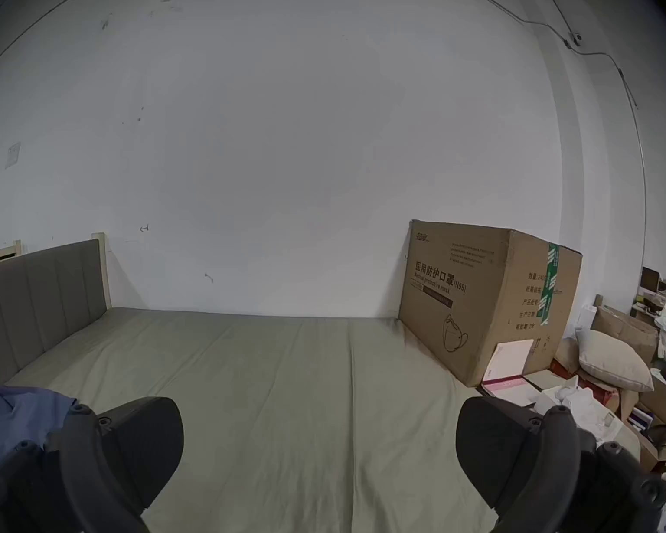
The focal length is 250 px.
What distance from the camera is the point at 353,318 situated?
3.757 feet

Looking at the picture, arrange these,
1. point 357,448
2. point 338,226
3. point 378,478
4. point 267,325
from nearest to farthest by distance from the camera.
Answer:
point 378,478 < point 357,448 < point 267,325 < point 338,226

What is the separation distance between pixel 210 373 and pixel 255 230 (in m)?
0.624

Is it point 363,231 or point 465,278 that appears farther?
point 363,231

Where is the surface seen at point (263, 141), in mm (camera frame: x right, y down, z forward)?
(-289, -544, 954)

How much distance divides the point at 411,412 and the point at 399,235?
807mm

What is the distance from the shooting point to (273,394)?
557mm

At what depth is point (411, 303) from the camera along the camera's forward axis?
3.605 feet

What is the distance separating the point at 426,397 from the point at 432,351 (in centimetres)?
31.9

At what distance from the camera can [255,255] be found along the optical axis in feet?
3.404

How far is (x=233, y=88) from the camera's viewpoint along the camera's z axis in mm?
872

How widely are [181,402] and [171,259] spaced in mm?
726

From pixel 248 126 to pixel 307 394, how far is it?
41.29 inches

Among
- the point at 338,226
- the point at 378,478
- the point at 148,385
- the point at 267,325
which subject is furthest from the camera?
the point at 338,226

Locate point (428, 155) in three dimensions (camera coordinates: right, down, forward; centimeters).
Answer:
(46.3, -53.9, 107.3)

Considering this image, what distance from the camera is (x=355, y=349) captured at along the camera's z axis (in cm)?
84.6

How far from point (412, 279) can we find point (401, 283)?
9.3cm

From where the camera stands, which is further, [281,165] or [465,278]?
[281,165]

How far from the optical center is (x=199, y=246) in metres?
0.982

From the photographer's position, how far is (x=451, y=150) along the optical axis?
1076 millimetres

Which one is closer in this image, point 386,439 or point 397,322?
point 386,439

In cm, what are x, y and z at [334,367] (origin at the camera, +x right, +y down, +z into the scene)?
(0.7, 31.1, 71.4)

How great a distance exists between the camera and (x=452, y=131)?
1.056 meters
